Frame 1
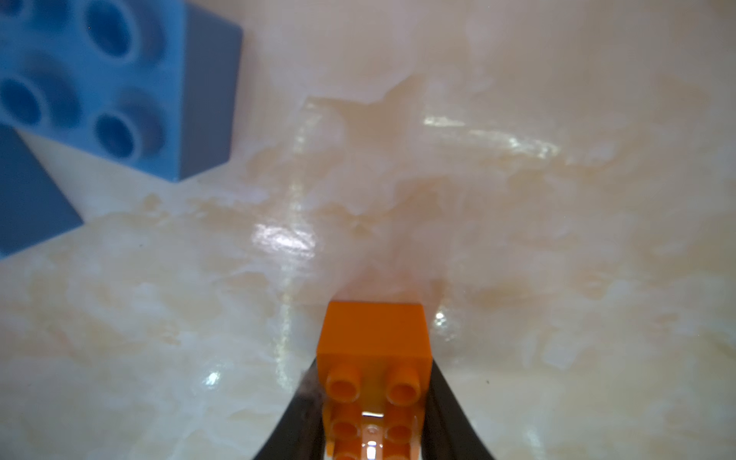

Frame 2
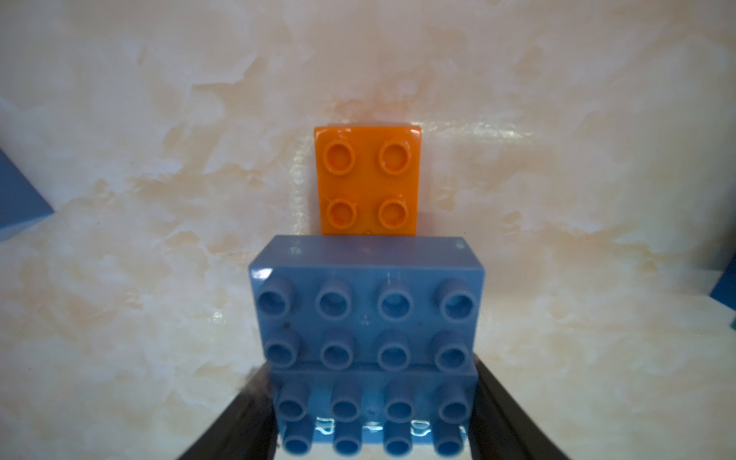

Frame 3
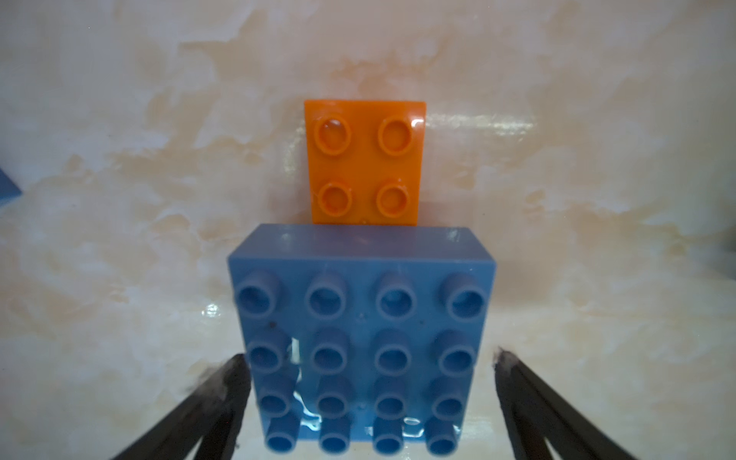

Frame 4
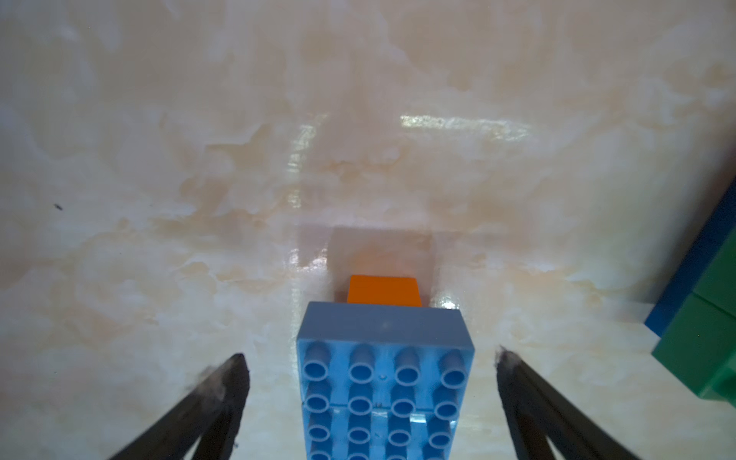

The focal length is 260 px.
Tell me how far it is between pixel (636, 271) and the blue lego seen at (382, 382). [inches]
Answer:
Approx. 5.1 in.
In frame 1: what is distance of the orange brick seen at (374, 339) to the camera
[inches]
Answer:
Approx. 2.9 in.
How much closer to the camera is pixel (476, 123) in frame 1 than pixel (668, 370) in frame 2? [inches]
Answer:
2.4 in.
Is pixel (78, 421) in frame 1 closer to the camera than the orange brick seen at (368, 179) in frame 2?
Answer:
No.
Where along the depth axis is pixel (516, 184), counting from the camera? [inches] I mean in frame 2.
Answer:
Approx. 3.9 in.
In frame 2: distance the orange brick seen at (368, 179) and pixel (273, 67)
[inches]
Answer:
Approx. 2.0 in.
